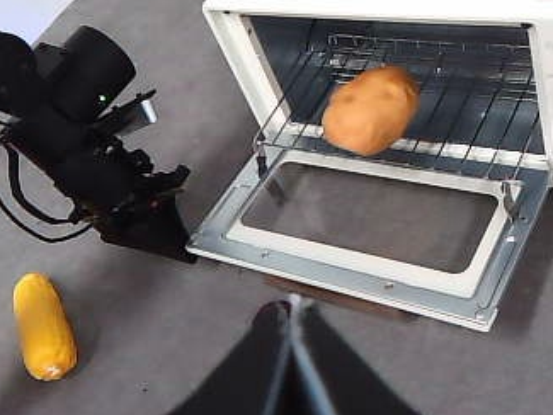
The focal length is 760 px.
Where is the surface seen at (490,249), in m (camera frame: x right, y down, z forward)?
(0.169, 0.033, 0.601)

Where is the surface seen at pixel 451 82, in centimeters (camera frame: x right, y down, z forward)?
(15.4, -11.0, 66.6)

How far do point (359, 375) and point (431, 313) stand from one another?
486 mm

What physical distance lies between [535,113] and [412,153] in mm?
121

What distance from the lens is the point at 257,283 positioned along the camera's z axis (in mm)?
713

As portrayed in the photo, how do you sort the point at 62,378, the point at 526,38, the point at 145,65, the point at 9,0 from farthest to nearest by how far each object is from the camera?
the point at 9,0 → the point at 145,65 → the point at 62,378 → the point at 526,38

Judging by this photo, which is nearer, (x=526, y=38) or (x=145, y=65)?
(x=526, y=38)

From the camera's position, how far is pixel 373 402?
9.6 cm

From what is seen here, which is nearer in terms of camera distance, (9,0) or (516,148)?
(516,148)

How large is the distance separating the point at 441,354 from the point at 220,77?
47.8 centimetres

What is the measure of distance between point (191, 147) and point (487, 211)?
347mm

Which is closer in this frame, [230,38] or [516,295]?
[516,295]

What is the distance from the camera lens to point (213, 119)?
0.890m

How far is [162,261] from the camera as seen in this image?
0.768m

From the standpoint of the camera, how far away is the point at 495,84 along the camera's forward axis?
2.115 feet

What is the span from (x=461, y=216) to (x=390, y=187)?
0.266 feet

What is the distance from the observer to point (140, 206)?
2.231 ft

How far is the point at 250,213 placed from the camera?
30.63 inches

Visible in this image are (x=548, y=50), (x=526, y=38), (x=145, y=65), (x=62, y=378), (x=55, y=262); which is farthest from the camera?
(x=145, y=65)

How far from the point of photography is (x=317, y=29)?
2.348 feet

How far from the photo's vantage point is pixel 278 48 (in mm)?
708

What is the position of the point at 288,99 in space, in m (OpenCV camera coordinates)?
(0.012, -0.106, 0.745)

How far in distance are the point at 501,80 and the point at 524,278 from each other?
16.7cm
